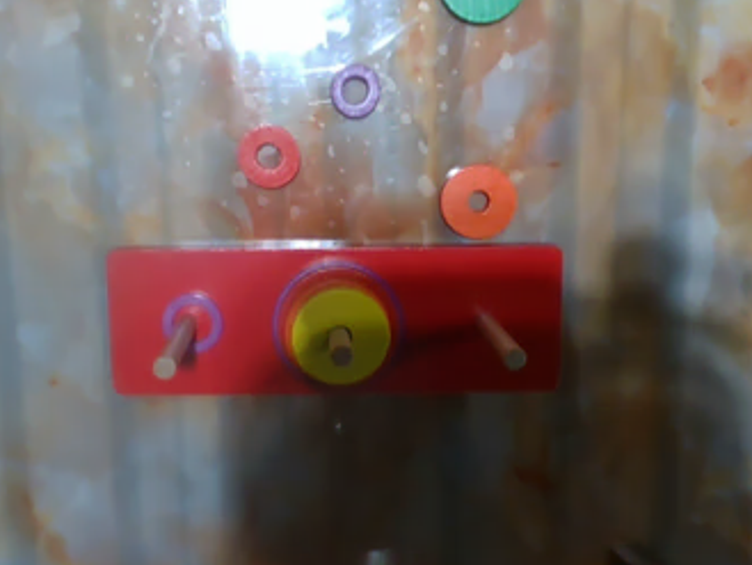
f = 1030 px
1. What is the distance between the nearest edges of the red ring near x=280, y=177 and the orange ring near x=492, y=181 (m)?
about 0.057 m
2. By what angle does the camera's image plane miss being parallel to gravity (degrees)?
about 80°
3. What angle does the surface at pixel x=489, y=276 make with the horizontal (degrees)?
about 0°
